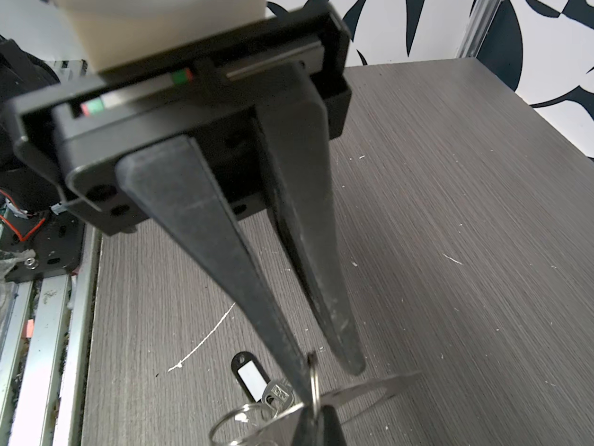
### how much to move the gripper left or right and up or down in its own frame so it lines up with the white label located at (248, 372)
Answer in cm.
Left by 6.6 cm, down by 13.3 cm.

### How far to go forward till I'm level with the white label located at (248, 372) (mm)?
137 mm.

